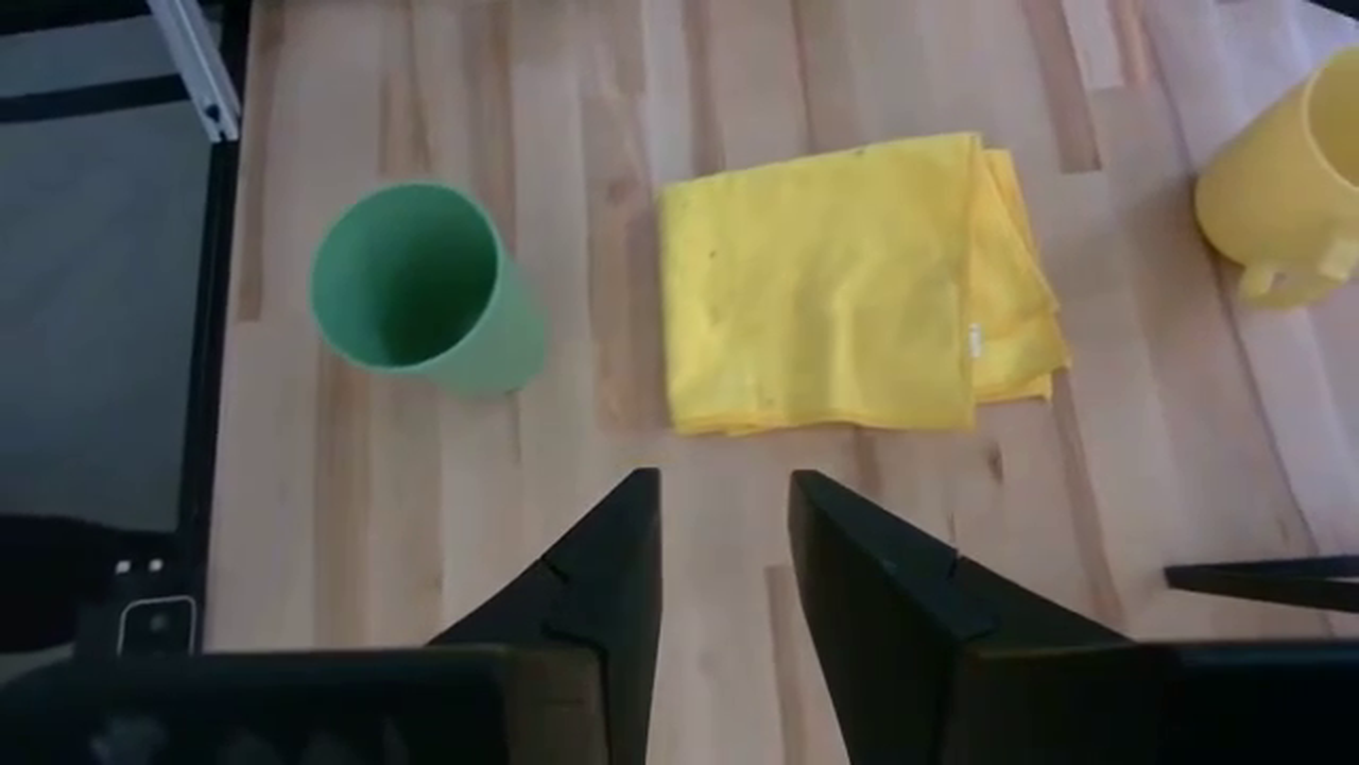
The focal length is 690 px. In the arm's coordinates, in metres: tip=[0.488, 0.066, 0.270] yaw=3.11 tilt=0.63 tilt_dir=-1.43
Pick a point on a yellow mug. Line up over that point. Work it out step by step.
Yellow mug: at (1277, 198)
Spot straight below the gripper: (759, 545)
Error right in the image ≈ 0.256 m
Error up in the image ≈ 0.161 m
Image right, in the arm's axes = (cos(yaw), sin(yaw)) = (cos(3.11), sin(3.11)) = (-1.000, 0.032)
Image up, in the arm's axes = (-sin(yaw), cos(yaw)) = (-0.032, -1.000)
Move = error right × image right + error up × image up = 0.256 × (-1.000, 0.032) + 0.161 × (-0.032, -1.000) = (-0.261, -0.153) m
New position = tip + move = (0.488, 0.066) + (-0.261, -0.153) = (0.227, -0.087) m
Length of the move = √((-0.261)² + (-0.153)²) = 0.303 m
Lined up before the move (within 0.02 m)? 0.303 ≥ 0.02, so no
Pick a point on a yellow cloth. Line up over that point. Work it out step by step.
Yellow cloth: at (852, 264)
Spot straight below the gripper: (759, 545)
Error right in the image ≈ 0.057 m
Error up in the image ≈ 0.154 m
Image right, in the arm's axes = (cos(yaw), sin(yaw)) = (cos(3.11), sin(3.11)) = (-1.000, 0.032)
Image up, in the arm's axes = (-sin(yaw), cos(yaw)) = (-0.032, -1.000)
Move = error right × image right + error up × image up = 0.057 × (-1.000, 0.032) + 0.154 × (-0.032, -1.000) = (-0.062, -0.152) m
New position = tip + move = (0.488, 0.066) + (-0.062, -0.152) = (0.426, -0.086) m
Length of the move = √((-0.062)² + (-0.152)²) = 0.164 m
Lined up before the move (within 0.02 m)? 0.164 ≥ 0.02, so no
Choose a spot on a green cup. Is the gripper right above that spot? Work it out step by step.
Green cup: at (421, 304)
Spot straight below the gripper: (759, 545)
Error right in the image ≈ -0.178 m
Error up in the image ≈ 0.125 m
Image right, in the arm's axes = (cos(yaw), sin(yaw)) = (cos(3.11), sin(3.11)) = (-1.000, 0.032)
Image up, in the arm's axes = (-sin(yaw), cos(yaw)) = (-0.032, -1.000)
Move = error right × image right + error up × image up = -0.178 × (-1.000, 0.032) + 0.125 × (-0.032, -1.000) = (0.174, -0.131) m
New position = tip + move = (0.488, 0.066) + (0.174, -0.131) = (0.662, -0.065) m
Length of the move = √(0.174² + (-0.131)²) = 0.218 m
Lined up (within 0.02 m)? 0.218 ≥ 0.02, so no
